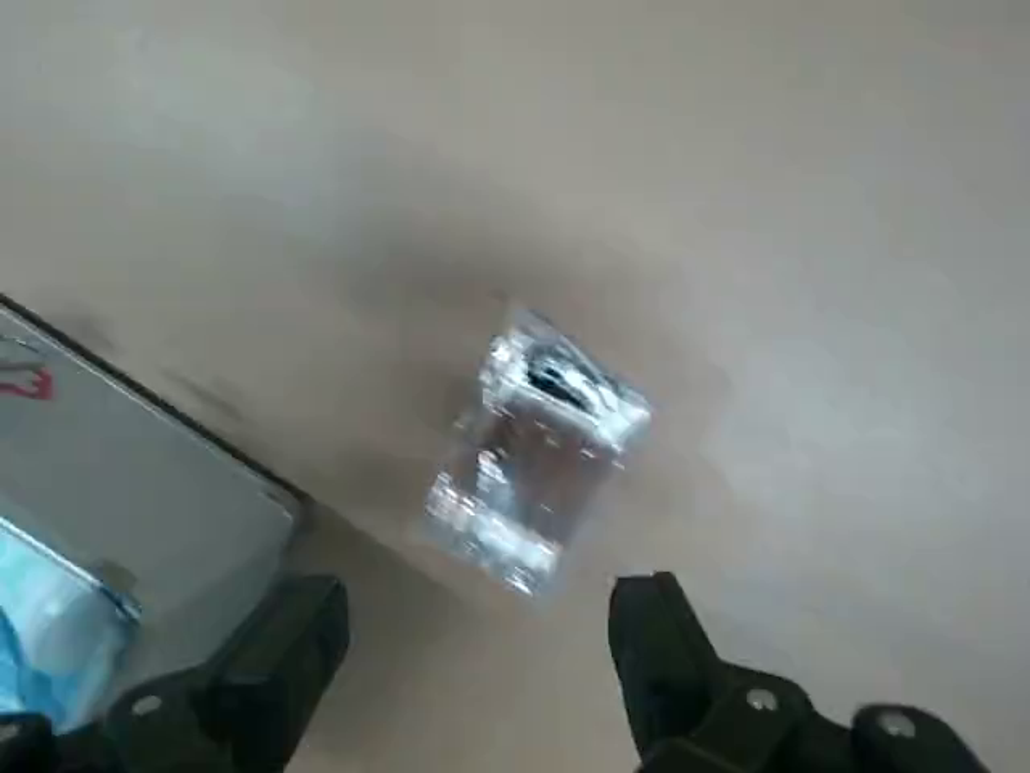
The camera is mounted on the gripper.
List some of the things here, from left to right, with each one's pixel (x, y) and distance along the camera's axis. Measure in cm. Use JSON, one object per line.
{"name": "blue plastic package", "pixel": [63, 636], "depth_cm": 19.7}
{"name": "clear plastic packet", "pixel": [547, 425], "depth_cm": 27.9}

